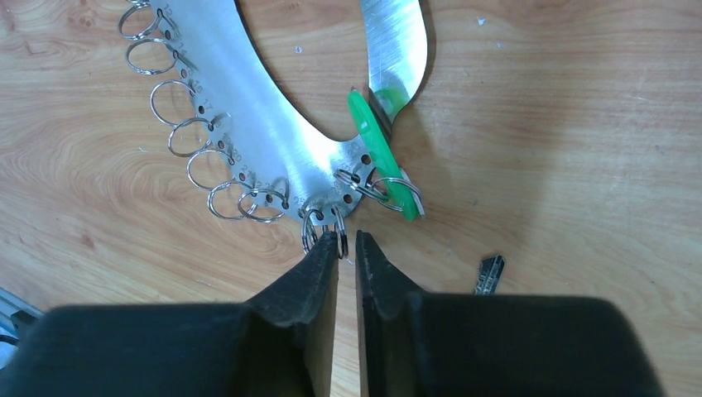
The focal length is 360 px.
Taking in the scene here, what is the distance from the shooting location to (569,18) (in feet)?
0.322

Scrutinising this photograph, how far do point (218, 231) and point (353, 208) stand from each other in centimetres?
9.0

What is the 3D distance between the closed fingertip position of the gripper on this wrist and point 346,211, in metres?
0.013

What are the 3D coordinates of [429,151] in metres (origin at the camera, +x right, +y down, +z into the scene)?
(0.030, -0.016, 0.128)

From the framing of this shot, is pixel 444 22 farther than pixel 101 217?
No

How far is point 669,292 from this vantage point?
0.106 metres

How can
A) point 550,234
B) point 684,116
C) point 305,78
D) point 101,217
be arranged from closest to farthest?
1. point 684,116
2. point 550,234
3. point 305,78
4. point 101,217

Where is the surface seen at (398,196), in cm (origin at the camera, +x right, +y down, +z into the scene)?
(1.8, 0.0, 12.2)

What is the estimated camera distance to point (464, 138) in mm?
121

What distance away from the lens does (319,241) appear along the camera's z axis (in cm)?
12.8

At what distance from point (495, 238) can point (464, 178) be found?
2.4 centimetres

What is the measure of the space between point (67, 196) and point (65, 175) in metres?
0.019

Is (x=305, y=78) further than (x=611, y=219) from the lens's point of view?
Yes

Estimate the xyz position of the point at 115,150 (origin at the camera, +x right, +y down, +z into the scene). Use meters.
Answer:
(-0.147, -0.029, 0.223)

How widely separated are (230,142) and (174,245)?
95 mm

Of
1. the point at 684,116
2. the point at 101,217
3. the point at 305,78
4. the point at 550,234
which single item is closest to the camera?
the point at 684,116

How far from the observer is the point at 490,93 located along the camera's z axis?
0.371ft

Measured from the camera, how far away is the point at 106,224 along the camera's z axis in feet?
0.842

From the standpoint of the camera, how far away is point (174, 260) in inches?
8.99

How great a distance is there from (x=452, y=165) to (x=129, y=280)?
0.256m

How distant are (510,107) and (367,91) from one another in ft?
0.164

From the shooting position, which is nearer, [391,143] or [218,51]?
[391,143]

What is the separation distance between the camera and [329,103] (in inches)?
5.56

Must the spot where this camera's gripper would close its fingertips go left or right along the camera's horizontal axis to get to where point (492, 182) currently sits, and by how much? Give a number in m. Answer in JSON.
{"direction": "right", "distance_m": 0.056}

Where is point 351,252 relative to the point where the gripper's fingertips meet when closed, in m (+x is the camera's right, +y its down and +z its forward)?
(0.008, 0.007, 0.010)

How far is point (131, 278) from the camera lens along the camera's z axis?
263mm

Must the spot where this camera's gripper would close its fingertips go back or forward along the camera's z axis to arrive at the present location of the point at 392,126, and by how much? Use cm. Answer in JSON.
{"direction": "back", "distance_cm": 1.8}
